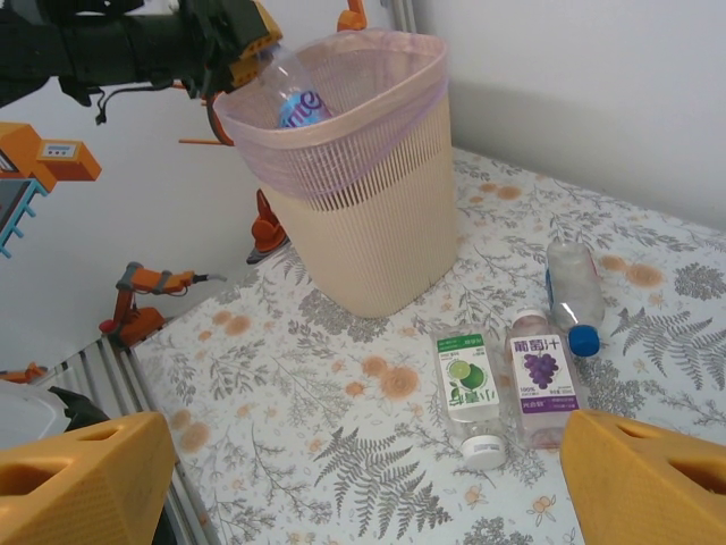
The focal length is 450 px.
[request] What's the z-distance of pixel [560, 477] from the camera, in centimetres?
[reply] 42.1
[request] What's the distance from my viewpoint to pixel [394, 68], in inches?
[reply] 23.2
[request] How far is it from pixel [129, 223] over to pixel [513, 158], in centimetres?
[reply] 70.5
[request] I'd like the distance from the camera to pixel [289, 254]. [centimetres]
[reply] 79.0
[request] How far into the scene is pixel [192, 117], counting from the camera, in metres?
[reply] 0.696
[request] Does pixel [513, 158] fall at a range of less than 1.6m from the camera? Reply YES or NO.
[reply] YES
